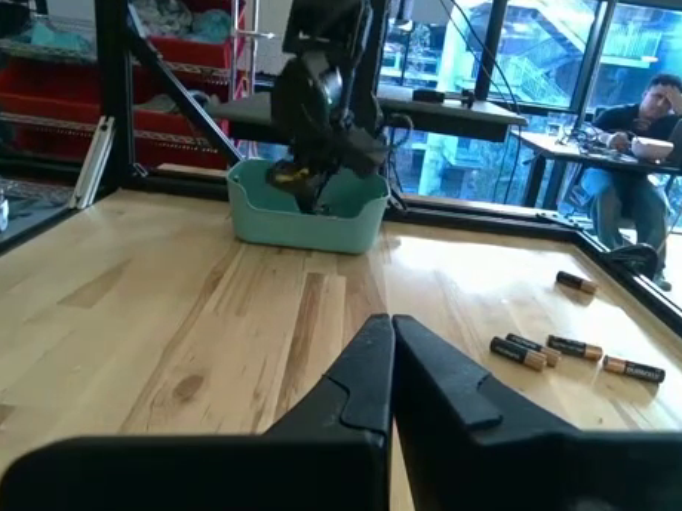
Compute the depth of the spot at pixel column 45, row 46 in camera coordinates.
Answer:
2164 mm.
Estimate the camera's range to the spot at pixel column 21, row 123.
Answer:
2143 mm.
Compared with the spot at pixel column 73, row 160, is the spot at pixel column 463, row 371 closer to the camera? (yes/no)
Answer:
Yes.
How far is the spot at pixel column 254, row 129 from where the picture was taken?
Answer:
1145 mm.
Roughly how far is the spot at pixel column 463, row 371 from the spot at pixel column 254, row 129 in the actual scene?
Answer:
1139 mm.
